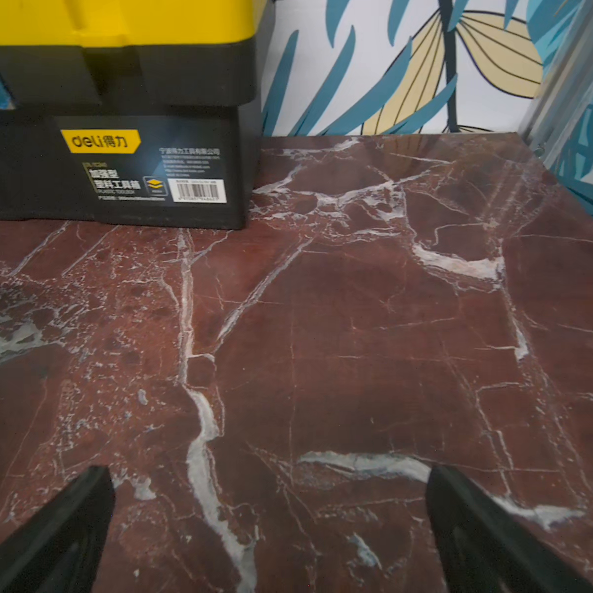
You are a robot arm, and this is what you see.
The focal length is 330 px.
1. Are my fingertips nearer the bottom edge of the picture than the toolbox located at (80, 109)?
Yes.
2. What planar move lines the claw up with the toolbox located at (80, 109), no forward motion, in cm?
Left: 12.1 centimetres, then up: 9.0 centimetres.
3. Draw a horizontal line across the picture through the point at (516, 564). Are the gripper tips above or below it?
Above.
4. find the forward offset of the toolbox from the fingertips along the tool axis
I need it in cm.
17.4 centimetres.
